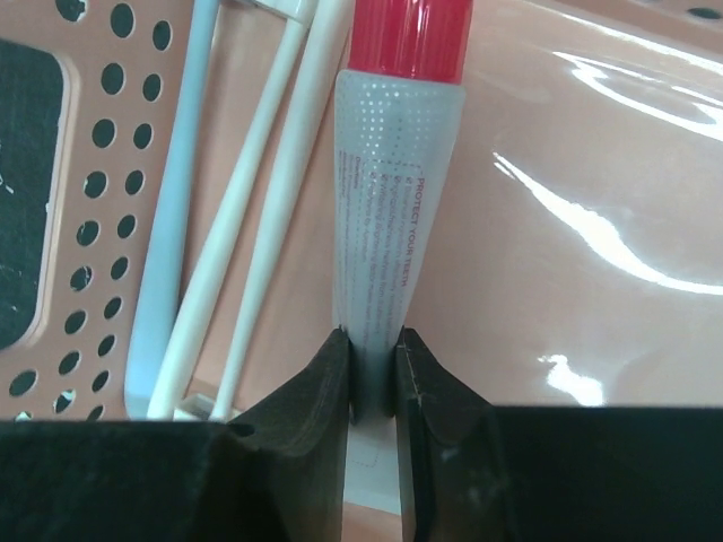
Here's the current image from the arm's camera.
* **the spot at pixel x=674, y=300 camera distance:** 145 mm.
* **Euclidean distance the spot at pixel x=534, y=129 to the spot at pixel x=674, y=300:** 68 mm.
* **measured distance the spot at pixel x=613, y=174 to the spot at pixel x=273, y=395:** 116 mm.
* **distance between the spot at pixel x=322, y=337 and the spot at pixel x=639, y=87:** 126 mm.
* **farther target (the spot at pixel x=215, y=197, the spot at pixel x=534, y=129):** The spot at pixel x=215, y=197.
* **the spot at pixel x=322, y=337 z-depth:** 175 mm.
* **the spot at pixel x=639, y=87/the spot at pixel x=273, y=395 farther from lens:** The spot at pixel x=639, y=87.
